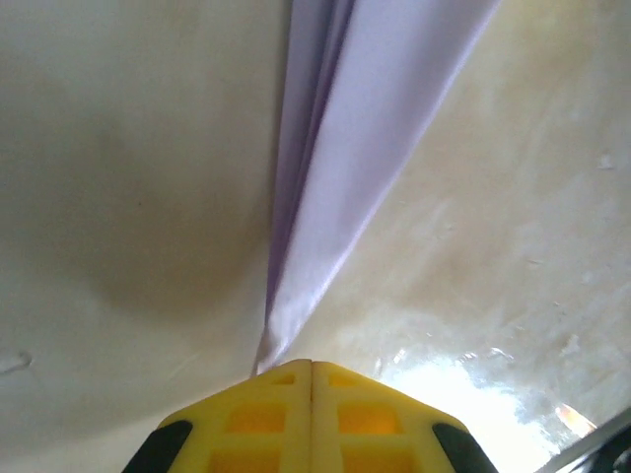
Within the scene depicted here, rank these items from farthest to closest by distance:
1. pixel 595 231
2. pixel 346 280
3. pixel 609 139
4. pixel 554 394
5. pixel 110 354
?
pixel 554 394
pixel 595 231
pixel 609 139
pixel 346 280
pixel 110 354

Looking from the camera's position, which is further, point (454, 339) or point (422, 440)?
point (454, 339)

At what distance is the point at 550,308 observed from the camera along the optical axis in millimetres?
161

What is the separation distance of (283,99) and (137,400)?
72 mm

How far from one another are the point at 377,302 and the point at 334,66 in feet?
0.208

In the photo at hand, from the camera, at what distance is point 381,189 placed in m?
0.091

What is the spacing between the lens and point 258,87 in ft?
0.232

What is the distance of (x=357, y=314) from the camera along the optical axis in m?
0.107

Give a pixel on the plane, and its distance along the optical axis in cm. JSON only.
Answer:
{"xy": [345, 178], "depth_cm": 8.5}

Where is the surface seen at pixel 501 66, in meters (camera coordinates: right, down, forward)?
(0.048, -0.043, 0.096)

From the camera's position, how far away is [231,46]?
66 mm

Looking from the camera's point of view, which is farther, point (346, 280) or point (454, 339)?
point (454, 339)

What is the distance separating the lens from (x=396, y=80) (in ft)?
0.266

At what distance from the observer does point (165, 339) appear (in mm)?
83

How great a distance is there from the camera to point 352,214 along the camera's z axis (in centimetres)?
9.0

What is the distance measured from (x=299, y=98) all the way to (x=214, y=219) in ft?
0.094

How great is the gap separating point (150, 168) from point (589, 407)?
0.289m

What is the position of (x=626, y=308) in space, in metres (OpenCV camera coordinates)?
(0.167, 0.036, 0.202)
